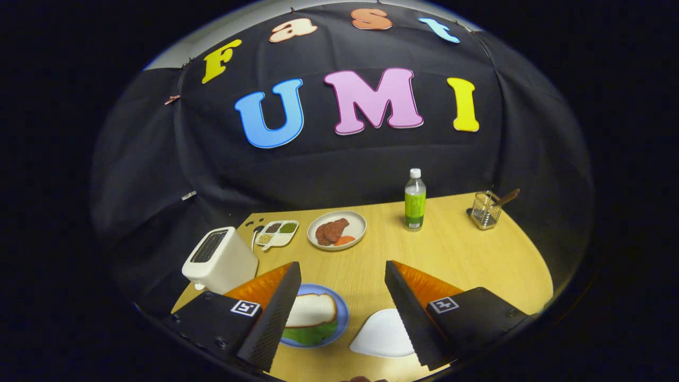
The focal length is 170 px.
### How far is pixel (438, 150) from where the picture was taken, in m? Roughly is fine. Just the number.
0.59

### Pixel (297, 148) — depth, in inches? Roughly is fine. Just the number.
25

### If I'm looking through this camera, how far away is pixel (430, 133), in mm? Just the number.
565

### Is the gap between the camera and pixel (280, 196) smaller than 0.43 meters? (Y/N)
N

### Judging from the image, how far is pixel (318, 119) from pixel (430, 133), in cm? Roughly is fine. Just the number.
43

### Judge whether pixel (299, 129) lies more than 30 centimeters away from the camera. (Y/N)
Y

